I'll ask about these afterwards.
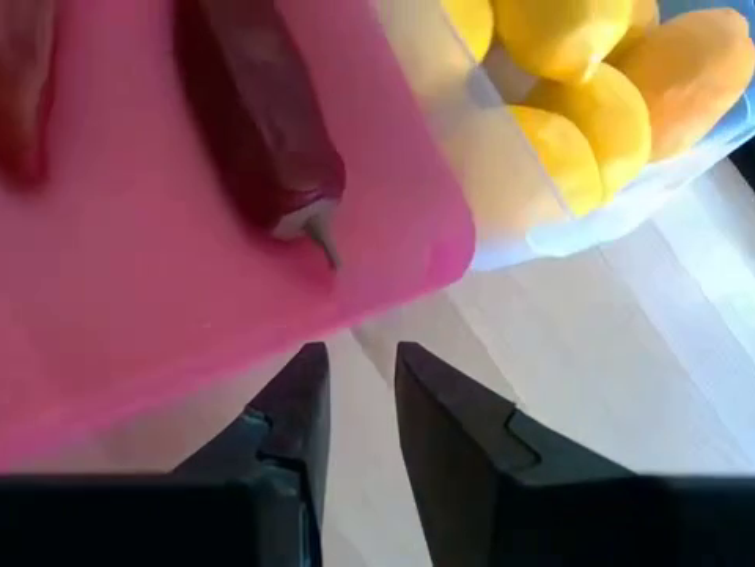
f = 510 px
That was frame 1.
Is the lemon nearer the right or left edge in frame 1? right
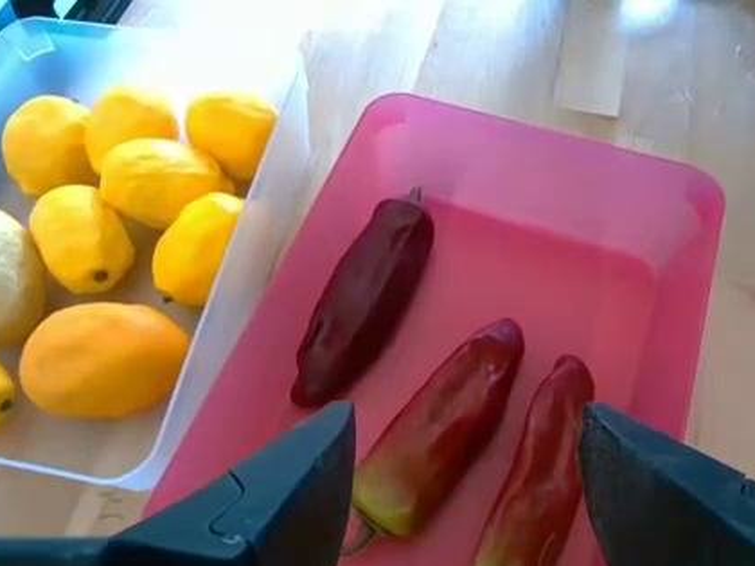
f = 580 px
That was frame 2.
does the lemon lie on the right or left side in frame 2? left
